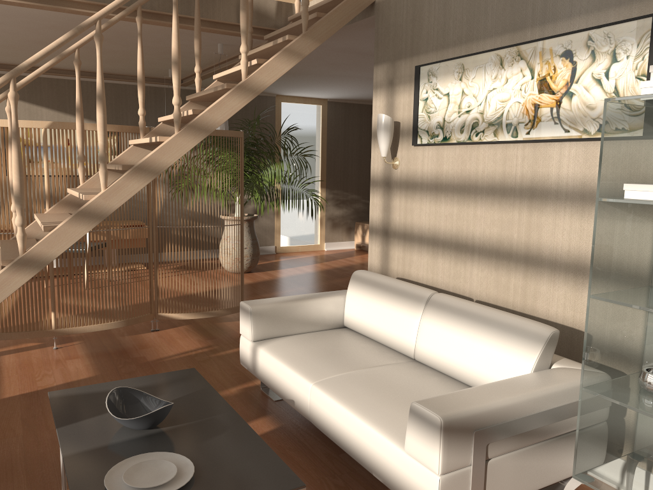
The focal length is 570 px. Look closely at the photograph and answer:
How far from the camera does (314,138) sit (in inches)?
350

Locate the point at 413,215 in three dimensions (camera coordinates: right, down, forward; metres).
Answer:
(0.56, -0.19, 3.64)

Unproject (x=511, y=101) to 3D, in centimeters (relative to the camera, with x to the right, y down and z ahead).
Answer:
(94, -73, 288)

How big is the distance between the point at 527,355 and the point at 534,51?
147cm

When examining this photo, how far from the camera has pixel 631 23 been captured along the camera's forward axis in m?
2.32

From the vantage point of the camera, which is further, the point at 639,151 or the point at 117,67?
the point at 117,67

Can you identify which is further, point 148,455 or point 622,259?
point 148,455

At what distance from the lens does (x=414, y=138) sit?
140 inches

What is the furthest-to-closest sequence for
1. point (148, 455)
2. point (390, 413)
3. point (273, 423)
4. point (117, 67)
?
point (117, 67), point (273, 423), point (390, 413), point (148, 455)

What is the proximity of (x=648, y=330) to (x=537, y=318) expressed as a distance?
78 cm

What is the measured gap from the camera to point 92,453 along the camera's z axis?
2.09 metres

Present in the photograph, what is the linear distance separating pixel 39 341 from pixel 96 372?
94 cm

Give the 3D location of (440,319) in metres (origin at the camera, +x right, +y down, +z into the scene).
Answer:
(0.56, 0.37, 2.76)

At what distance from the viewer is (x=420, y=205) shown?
11.7 ft

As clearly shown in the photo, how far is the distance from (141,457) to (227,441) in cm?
32

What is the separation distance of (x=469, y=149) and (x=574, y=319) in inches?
43.0

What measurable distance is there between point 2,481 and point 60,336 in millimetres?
2155

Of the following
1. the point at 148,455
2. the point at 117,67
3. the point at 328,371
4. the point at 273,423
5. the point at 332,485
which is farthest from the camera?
the point at 117,67

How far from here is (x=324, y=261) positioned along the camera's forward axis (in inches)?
319

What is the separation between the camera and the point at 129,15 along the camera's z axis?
4.13 metres

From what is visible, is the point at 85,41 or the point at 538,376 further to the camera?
the point at 85,41

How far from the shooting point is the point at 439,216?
11.2 feet

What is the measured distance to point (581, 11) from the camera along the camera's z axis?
253cm
